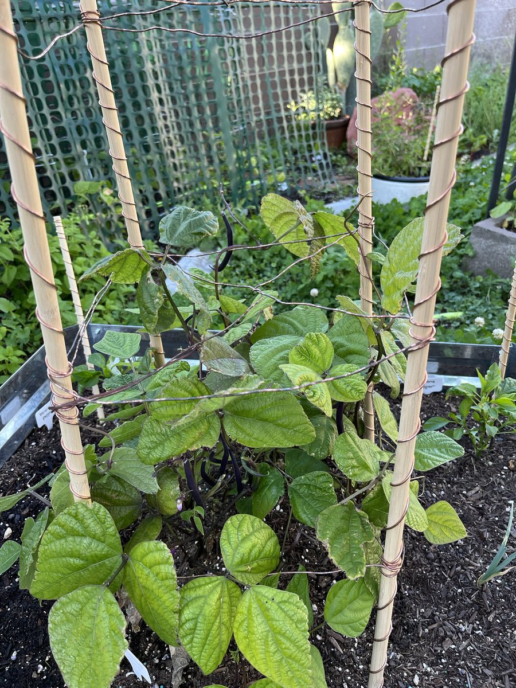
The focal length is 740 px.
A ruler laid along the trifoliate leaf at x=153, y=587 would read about 11 cm.
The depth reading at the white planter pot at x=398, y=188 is 274 cm.
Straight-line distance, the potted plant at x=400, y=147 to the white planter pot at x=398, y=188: 20 cm.
